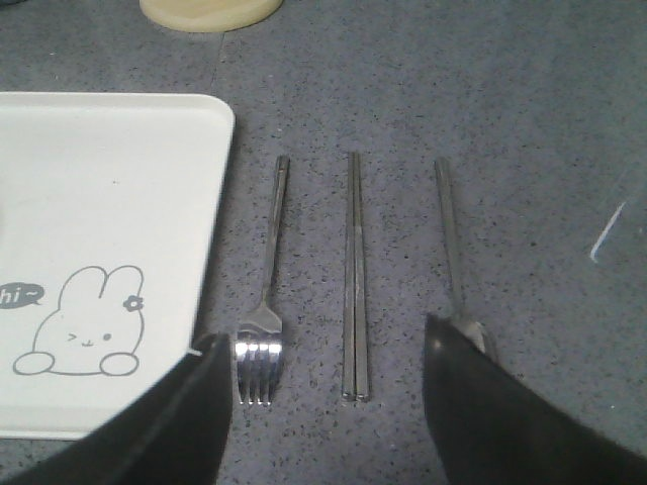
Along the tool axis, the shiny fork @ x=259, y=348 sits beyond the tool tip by 138 millimetres.
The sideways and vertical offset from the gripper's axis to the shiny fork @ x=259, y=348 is 38 millimetres to the left and 87 millimetres down.
